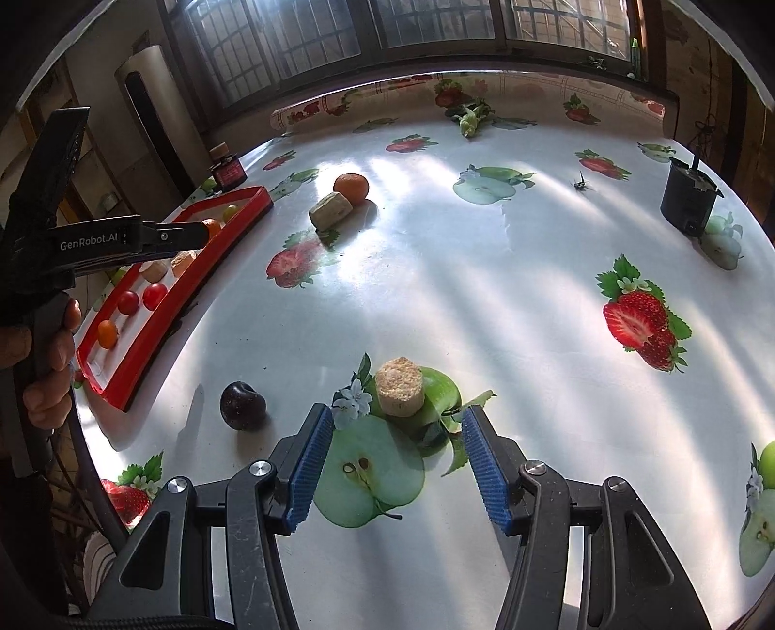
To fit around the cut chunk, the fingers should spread 22 mm.
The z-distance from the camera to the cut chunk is 134 mm.
